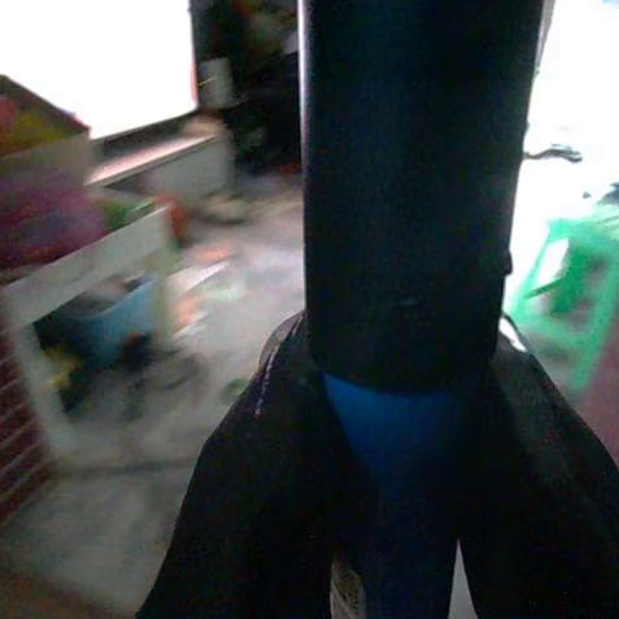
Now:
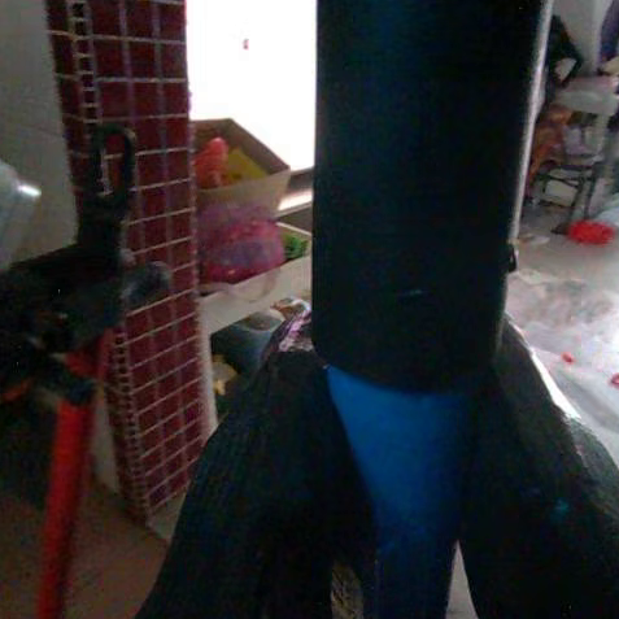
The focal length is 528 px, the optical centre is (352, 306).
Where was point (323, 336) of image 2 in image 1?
on the gripper
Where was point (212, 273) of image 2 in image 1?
[10, 255]
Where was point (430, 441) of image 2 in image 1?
on the gripper
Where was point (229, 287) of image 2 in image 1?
[37, 269]
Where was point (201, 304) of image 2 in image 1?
[5, 294]
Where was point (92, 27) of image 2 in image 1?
out of view
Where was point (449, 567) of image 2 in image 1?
on the gripper
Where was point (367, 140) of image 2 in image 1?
on the gripper
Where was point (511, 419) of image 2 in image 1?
on the gripper
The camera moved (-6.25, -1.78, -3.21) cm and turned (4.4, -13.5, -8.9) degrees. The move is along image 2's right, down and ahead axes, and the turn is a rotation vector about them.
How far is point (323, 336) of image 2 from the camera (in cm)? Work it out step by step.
Match in image 1: it moves with the camera, so can't triangulate
Depth ≈ 6.5 cm
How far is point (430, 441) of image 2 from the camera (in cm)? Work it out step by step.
Match in image 1: it moves with the camera, so can't triangulate
Depth ≈ 6.4 cm
